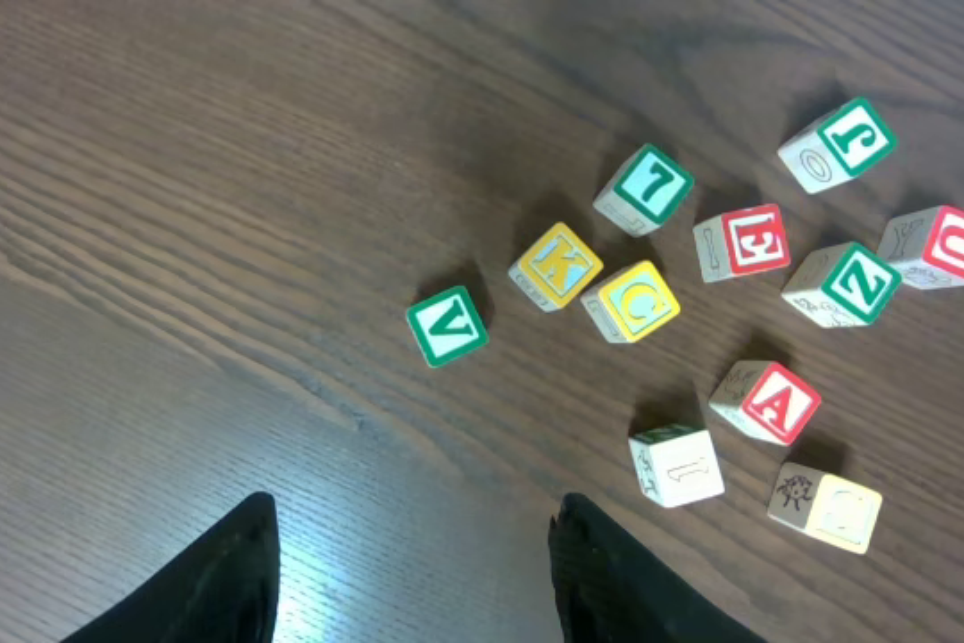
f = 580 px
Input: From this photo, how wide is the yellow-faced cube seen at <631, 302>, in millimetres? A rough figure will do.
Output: 37
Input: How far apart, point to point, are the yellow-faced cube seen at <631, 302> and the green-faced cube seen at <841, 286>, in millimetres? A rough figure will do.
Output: 101
